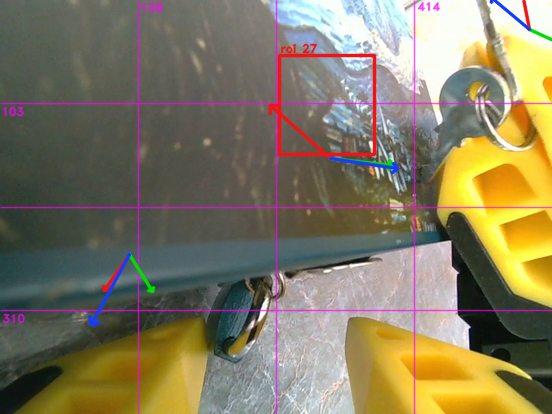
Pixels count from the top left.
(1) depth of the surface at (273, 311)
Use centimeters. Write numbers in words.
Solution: fourteen centimetres
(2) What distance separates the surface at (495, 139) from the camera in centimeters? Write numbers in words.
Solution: seven centimetres
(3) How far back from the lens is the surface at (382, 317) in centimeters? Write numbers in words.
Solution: twenty-two centimetres
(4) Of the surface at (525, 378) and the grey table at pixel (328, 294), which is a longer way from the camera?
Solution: the grey table at pixel (328, 294)
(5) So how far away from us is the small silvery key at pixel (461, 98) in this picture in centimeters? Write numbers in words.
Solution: seven centimetres
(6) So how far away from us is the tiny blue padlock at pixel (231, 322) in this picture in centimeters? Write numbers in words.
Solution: ten centimetres
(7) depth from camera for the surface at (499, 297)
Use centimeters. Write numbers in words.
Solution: nine centimetres
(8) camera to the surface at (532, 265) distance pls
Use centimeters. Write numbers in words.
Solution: eight centimetres
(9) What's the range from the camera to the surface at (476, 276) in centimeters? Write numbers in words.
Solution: nine centimetres
